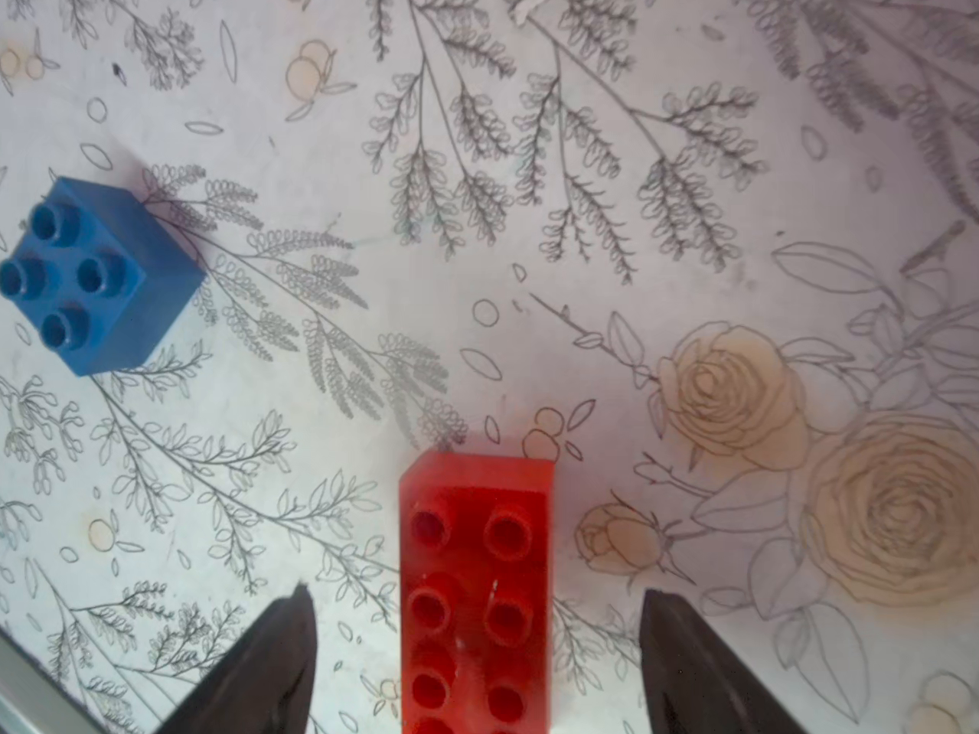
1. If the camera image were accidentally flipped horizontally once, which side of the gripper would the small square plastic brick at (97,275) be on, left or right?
Right
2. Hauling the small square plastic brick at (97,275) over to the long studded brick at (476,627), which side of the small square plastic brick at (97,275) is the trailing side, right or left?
Left
